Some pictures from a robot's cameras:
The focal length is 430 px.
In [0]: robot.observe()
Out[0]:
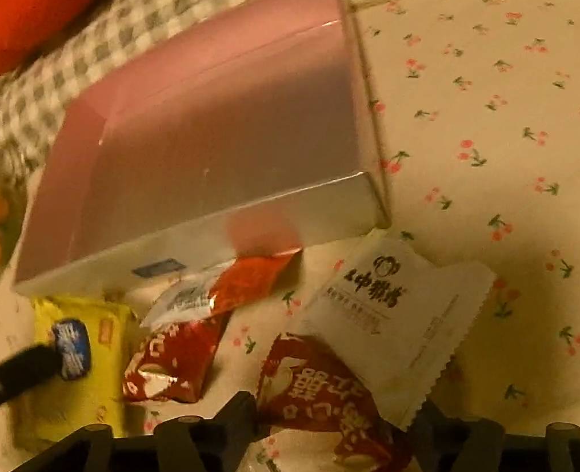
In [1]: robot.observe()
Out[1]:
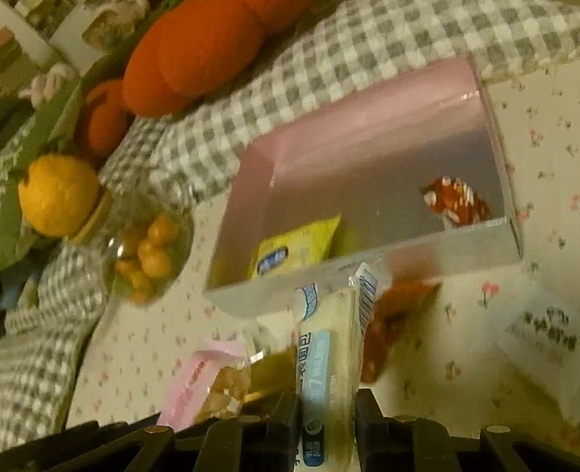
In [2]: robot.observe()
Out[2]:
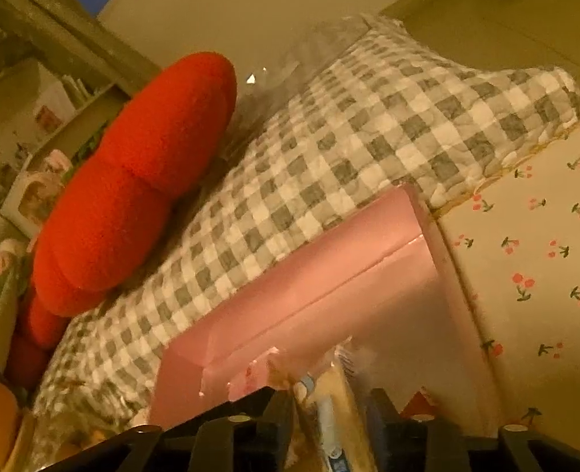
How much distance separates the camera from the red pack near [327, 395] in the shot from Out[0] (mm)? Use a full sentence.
The distance from the camera to the red pack near [327, 395] in the shot from Out[0] is 134 mm.
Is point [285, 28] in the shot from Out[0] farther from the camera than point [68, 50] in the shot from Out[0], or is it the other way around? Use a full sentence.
Depth comparison of point [285, 28] in the shot from Out[0] and point [68, 50] in the shot from Out[0]: the farther is point [68, 50] in the shot from Out[0].
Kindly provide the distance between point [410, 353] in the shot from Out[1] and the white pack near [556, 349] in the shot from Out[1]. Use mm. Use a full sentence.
Taking depth into account, point [410, 353] in the shot from Out[1] and the white pack near [556, 349] in the shot from Out[1] are 98 mm apart.
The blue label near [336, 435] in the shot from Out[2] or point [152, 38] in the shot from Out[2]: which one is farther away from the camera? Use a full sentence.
When the blue label near [336, 435] in the shot from Out[2] and point [152, 38] in the shot from Out[2] are compared by camera distance, the farther is point [152, 38] in the shot from Out[2].
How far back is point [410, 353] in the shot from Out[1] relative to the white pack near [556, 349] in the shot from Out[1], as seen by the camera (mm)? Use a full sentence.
From the camera, point [410, 353] in the shot from Out[1] is more distant than the white pack near [556, 349] in the shot from Out[1] by 74 mm.
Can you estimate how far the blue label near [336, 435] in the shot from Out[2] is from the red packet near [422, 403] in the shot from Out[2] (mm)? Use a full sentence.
From the red packet near [422, 403] in the shot from Out[2] to the blue label near [336, 435] in the shot from Out[2] it is 44 mm.
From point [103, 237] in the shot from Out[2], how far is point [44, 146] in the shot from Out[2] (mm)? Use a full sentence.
Going straight from point [103, 237] in the shot from Out[2] to point [44, 146] in the shot from Out[2] covers 1190 mm.
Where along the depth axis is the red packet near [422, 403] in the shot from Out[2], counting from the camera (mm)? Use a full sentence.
The distance from the camera to the red packet near [422, 403] in the shot from Out[2] comes out to 186 mm.
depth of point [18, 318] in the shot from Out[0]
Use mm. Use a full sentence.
Looking through the camera, point [18, 318] in the shot from Out[0] is about 324 mm away.
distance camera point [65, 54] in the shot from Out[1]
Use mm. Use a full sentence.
The estimated depth of point [65, 54] in the shot from Out[1] from the camera is 1357 mm.
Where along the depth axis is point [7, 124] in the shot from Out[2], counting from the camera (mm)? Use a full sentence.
The distance between the lens and point [7, 124] in the shot from Out[2] is 1694 mm.
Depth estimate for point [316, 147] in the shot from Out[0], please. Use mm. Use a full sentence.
By my estimate, point [316, 147] in the shot from Out[0] is 246 mm from the camera.
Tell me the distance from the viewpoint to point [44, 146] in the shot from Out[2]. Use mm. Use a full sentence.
From the lens, point [44, 146] in the shot from Out[2] is about 1296 mm away.
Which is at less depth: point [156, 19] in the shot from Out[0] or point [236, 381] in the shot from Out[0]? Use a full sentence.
When point [156, 19] in the shot from Out[0] and point [236, 381] in the shot from Out[0] are compared by distance to the camera, the closer is point [236, 381] in the shot from Out[0].
